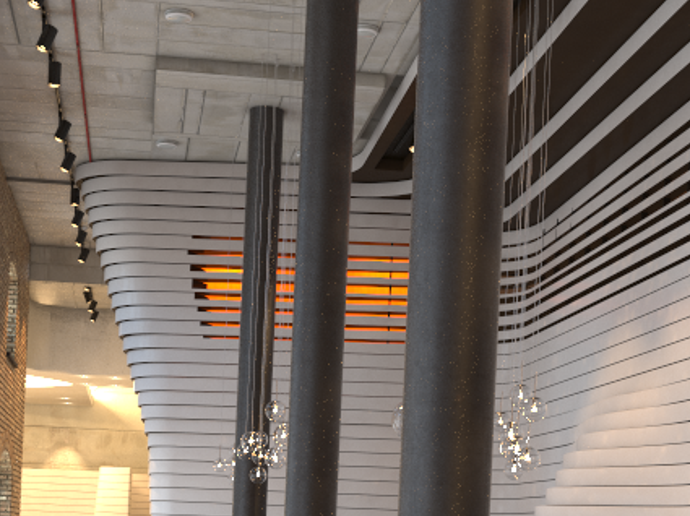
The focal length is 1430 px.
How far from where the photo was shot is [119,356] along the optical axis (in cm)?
3083

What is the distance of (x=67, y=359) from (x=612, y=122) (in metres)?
19.0

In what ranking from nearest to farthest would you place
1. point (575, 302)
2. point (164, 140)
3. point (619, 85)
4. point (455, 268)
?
point (455, 268) < point (619, 85) < point (575, 302) < point (164, 140)

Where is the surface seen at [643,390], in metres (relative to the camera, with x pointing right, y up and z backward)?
(2.77, -1.22, -13.40)

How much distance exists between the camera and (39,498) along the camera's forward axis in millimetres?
36010

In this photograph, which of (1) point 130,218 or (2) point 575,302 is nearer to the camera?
(2) point 575,302

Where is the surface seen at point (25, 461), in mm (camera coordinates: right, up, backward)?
(-8649, -5408, -38192)

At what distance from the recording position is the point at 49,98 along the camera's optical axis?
1644 cm

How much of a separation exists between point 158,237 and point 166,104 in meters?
3.10

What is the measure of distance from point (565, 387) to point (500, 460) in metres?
2.31

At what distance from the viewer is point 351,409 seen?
18.4 meters

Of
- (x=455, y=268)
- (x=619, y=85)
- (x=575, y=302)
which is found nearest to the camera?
(x=455, y=268)

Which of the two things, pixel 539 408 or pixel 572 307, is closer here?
pixel 539 408

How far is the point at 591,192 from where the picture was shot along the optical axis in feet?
52.8

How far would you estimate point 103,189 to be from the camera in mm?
18912

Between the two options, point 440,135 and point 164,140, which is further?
point 164,140

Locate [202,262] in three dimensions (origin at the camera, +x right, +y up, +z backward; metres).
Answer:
(-1.84, -0.06, -18.75)

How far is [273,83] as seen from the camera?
600 inches

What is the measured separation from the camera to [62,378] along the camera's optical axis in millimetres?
31930

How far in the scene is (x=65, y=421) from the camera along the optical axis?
126 feet

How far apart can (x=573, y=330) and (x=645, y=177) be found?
2050 mm

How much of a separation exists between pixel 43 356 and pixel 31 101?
14821 millimetres

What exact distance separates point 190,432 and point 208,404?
1.43ft
